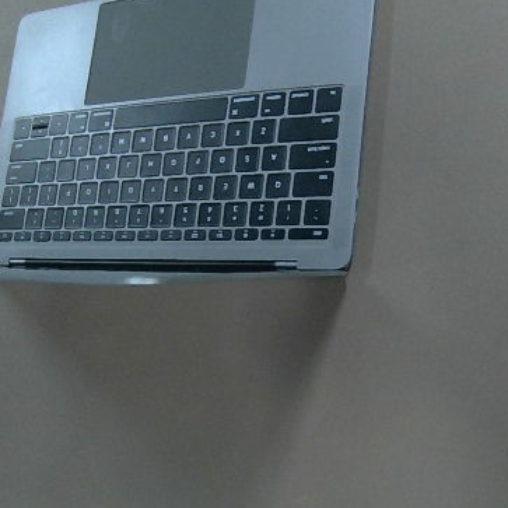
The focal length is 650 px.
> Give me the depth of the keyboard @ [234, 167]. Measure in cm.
That's 43.0cm.
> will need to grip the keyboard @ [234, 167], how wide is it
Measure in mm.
Around 101mm, I'd say.
